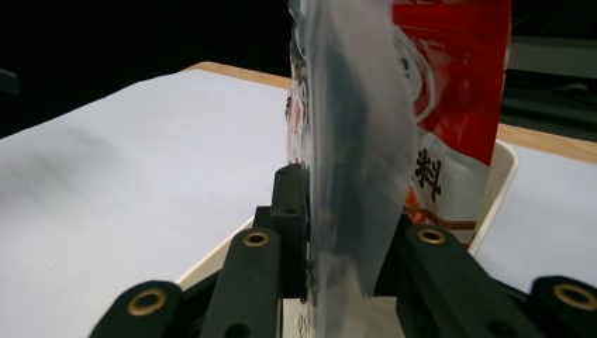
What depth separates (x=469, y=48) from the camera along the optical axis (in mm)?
117

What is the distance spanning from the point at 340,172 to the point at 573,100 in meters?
2.153

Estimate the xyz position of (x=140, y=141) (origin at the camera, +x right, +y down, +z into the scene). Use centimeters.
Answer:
(-23.6, -4.1, 45.5)

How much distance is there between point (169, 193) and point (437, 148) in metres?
0.299

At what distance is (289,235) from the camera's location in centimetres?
7.8

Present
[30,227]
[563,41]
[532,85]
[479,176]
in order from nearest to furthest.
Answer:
[479,176] → [30,227] → [563,41] → [532,85]

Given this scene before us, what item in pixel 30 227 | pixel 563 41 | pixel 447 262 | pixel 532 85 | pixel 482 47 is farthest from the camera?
pixel 532 85

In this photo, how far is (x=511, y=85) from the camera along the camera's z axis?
1.821 metres

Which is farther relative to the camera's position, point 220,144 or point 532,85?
point 532,85

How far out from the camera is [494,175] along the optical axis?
20.4 centimetres

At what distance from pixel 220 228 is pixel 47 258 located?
0.174 meters

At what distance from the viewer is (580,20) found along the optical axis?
140.6 cm

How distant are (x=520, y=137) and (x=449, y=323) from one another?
1.408 feet

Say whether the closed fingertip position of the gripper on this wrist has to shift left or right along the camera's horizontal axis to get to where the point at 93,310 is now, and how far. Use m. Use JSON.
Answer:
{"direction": "left", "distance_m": 0.176}

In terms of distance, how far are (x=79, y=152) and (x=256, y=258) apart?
0.500m

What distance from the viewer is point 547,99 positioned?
1649mm

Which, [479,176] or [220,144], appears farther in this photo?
[220,144]

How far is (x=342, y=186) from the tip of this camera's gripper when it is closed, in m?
0.048

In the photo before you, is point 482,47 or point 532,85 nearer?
point 482,47

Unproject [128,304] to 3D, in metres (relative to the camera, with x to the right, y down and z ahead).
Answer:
(-0.031, 0.025, 0.055)

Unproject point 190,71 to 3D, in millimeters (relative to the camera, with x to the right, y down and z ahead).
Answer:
(-237, -216, 674)

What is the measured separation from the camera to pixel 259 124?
45.4cm

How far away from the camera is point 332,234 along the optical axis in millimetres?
68

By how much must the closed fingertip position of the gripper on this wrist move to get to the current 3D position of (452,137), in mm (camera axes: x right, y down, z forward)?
(65, -22, 33)

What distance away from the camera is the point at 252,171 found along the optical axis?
370mm

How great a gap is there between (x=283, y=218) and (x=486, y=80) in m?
0.098

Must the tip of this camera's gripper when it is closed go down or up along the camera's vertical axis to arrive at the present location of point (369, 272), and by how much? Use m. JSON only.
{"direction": "down", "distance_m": 0.018}
